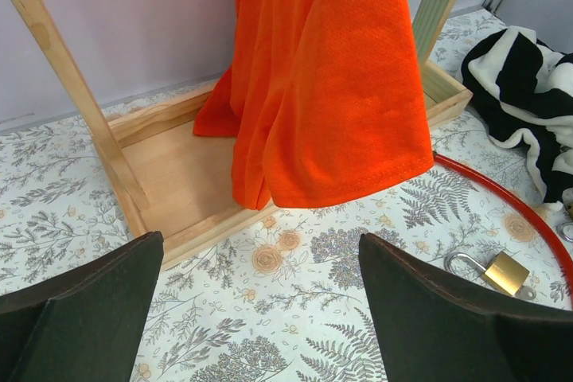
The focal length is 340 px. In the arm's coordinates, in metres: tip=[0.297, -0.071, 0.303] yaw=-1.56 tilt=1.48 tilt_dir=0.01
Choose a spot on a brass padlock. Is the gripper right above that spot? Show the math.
Brass padlock: pixel (504, 274)
Where the gripper would land: (261, 356)
Gap right in the image ~ 0.307 m
Gap up in the image ~ 0.092 m
Image right, in the arm's axes = (cos(yaw), sin(yaw)) = (cos(-1.56), sin(-1.56)) = (0.011, -1.000)
Image up, in the arm's axes = (-sin(yaw), cos(yaw)) = (1.000, 0.011)
Move = gap right * image right + gap up * image up = 0.307 * (0.011, -1.000) + 0.092 * (1.000, 0.011) = (0.095, -0.306) m
New position = tip + move = (0.297, -0.071) + (0.095, -0.306) = (0.392, -0.377) m
Distance to move = sqrt(0.095**2 + (-0.306)**2) = 0.320 m
Lined up (within 0.02 m)? 0.320 >= 0.02, so no
